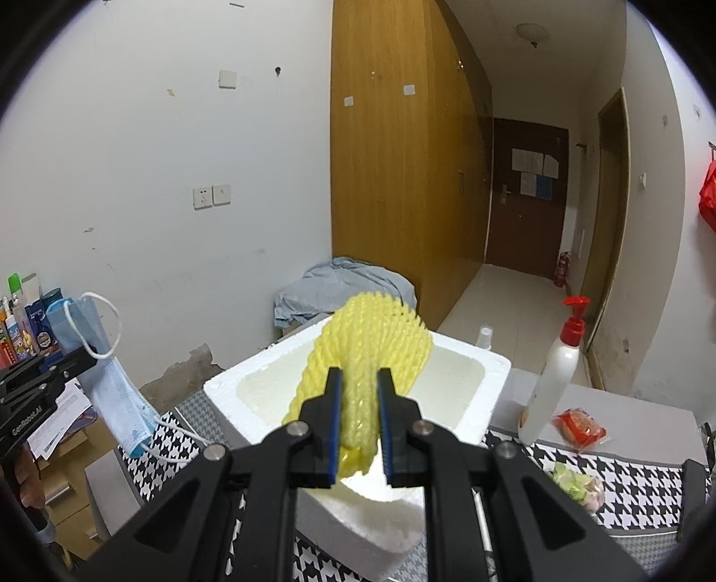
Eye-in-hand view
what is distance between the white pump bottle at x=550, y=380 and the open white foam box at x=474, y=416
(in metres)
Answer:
The direct distance between the white pump bottle at x=550, y=380 and the open white foam box at x=474, y=416 works out to 0.170 metres.
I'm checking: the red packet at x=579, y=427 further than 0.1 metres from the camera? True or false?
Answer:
True
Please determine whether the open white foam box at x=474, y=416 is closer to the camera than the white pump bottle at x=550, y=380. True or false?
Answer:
True
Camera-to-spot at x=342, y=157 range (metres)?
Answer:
From where the picture was taken, the spot at x=342, y=157 is about 1.382 metres away.
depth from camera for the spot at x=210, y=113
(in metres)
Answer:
Looking through the camera, the spot at x=210, y=113 is about 0.771 metres away.
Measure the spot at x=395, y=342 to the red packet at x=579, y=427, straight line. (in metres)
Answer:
The spot at x=395, y=342 and the red packet at x=579, y=427 sit about 0.342 metres from each other.
